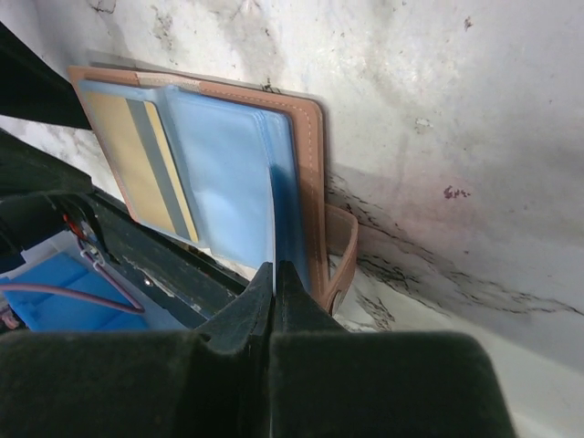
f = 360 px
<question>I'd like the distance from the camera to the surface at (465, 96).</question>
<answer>It's about 87 millimetres away.</answer>
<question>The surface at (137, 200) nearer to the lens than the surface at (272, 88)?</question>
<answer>Nope</answer>
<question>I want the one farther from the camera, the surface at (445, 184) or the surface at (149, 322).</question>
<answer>The surface at (149, 322) is farther.</answer>
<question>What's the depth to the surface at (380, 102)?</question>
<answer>103 millimetres, roughly.</answer>
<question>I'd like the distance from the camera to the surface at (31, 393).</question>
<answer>It's 30 millimetres away.</answer>
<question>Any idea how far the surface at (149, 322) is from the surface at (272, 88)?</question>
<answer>Straight line: 475 millimetres.</answer>
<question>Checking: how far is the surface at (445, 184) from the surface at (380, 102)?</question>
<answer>30 millimetres</answer>
